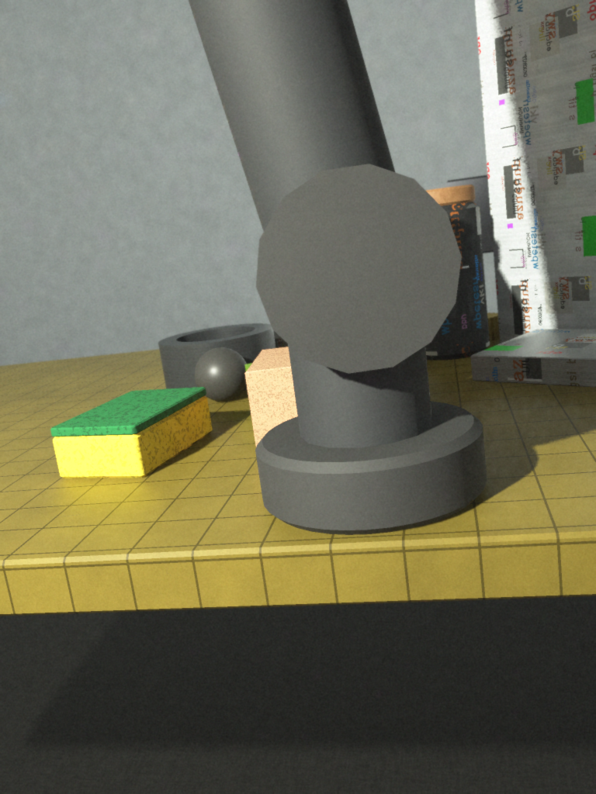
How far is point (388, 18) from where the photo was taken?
310.4cm

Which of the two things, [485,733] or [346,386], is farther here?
[485,733]

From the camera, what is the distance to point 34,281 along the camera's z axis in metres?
3.813

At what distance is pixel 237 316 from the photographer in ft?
11.781

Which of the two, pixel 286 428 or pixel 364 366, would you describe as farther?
pixel 286 428

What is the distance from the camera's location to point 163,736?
125.8cm

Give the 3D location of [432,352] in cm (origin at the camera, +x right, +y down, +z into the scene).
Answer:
(12.4, -4.1, 69.9)

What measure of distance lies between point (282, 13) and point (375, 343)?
0.142m

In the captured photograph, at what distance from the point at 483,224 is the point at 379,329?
1825mm

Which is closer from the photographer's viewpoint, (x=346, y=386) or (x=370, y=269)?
(x=370, y=269)

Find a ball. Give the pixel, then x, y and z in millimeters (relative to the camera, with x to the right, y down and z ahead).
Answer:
(221,374), at (-63, -19, 627)

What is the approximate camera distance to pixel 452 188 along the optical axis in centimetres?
66.3

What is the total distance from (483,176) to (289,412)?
1.733m

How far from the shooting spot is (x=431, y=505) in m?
0.341

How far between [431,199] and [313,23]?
0.290 feet

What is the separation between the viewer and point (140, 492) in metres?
0.444

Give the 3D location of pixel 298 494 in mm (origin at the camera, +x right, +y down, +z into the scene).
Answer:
(0, 45, 349)

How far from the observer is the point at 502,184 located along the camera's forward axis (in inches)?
27.23
